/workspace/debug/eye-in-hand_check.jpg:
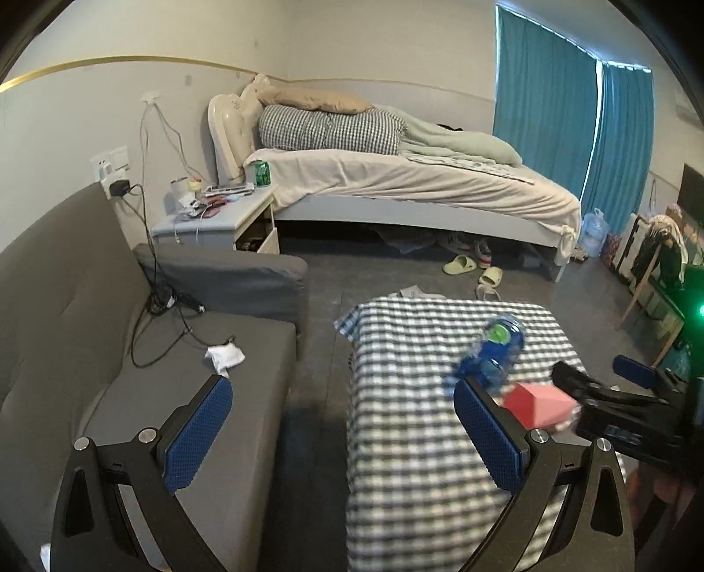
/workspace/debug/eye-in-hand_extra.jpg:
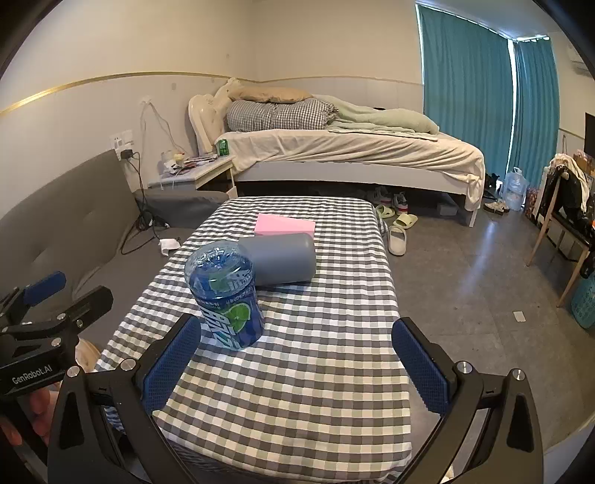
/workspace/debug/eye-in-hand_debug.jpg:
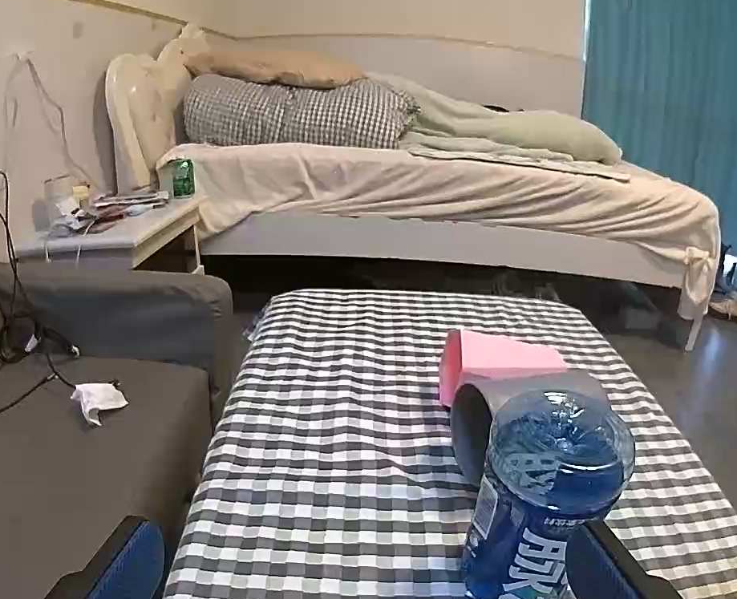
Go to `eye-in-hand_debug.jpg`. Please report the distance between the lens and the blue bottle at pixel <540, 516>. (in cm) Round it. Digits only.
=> 18
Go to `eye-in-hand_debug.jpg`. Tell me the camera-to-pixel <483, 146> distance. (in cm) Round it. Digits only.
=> 185
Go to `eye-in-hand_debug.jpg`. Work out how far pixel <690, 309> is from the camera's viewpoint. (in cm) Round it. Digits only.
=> 151
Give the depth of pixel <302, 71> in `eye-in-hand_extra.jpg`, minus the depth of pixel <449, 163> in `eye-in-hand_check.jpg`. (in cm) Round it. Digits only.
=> 98
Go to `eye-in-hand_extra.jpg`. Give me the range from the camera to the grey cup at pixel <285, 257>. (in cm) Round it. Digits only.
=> 29
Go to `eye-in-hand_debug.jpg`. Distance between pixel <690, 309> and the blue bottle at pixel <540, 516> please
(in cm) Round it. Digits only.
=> 172
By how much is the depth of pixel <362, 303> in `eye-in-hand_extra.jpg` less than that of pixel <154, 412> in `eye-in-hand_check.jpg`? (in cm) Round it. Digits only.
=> 16
